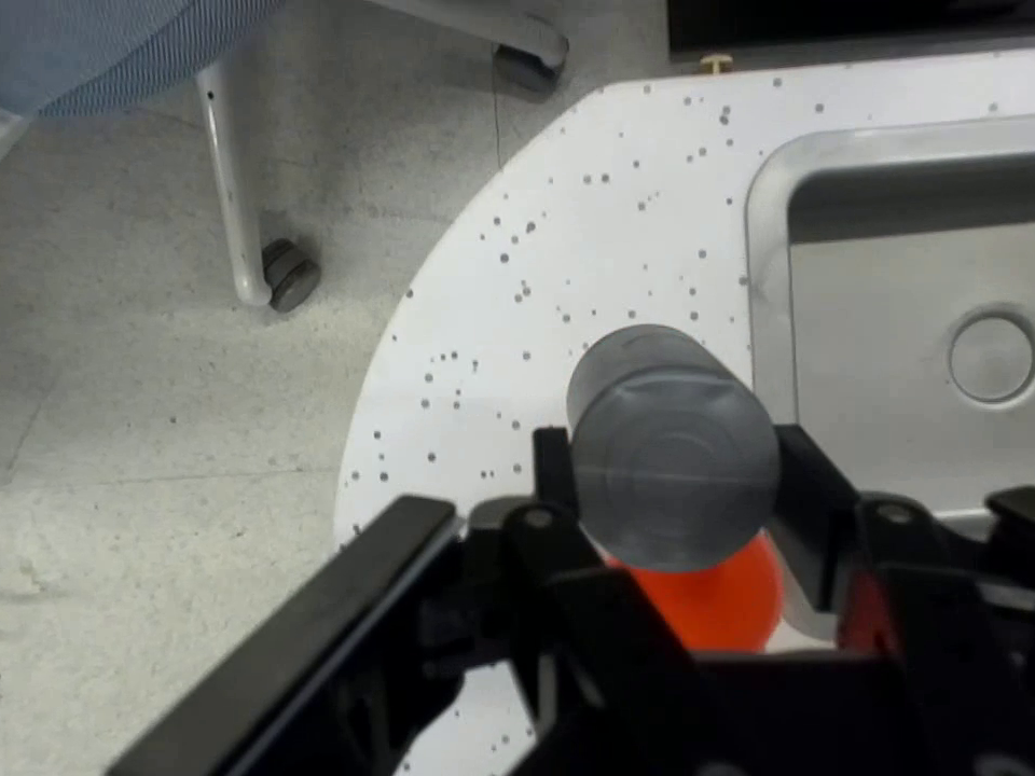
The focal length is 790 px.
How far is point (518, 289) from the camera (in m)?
0.287
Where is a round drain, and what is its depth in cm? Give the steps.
Position in the image: (992, 359)
Edges: (992, 316), (992, 402)
Span in pixels = 402 - 316 = 86 px
Physical span ≈ 3.8 cm
Depth = focal length * physical span / span in pixels = 790 * 3.8 / 86 = 34.9 cm
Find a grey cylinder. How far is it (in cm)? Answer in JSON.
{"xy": [676, 448], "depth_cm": 15.5}
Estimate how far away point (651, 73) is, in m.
0.818
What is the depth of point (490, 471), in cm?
29.1
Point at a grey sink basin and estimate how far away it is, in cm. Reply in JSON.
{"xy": [992, 278], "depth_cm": 34.7}
